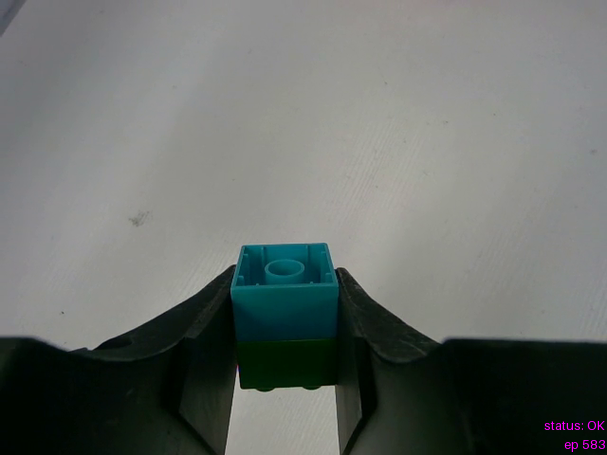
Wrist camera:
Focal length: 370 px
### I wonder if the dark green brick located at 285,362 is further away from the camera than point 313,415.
no

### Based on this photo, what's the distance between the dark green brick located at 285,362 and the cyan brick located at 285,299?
approx 2.2 centimeters

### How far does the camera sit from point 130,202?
I'd say 35.6 centimeters.

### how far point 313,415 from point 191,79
Approximately 33.9 centimeters.

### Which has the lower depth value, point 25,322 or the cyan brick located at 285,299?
The cyan brick located at 285,299, by the look of it.

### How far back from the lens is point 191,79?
It's about 37.4 centimeters away.

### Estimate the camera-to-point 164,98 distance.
Somewhere near 37.3 centimeters.

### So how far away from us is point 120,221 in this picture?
It's about 35.4 centimeters away.

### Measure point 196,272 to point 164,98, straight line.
That's roughly 18.1 centimeters.

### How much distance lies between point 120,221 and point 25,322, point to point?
Around 13.0 centimeters.

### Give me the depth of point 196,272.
I'd estimate 33.8 centimeters.

